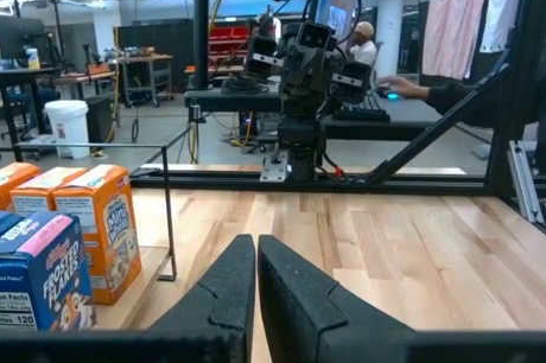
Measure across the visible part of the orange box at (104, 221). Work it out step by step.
Physical size ≈ 12.7 cm
Opposite edges: (85, 173), (129, 283)
Apparent size = √((129 - 85)² + (283 - 173)²) = 118 px
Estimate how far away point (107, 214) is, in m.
0.370
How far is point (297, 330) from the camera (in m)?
0.068
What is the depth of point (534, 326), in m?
0.393
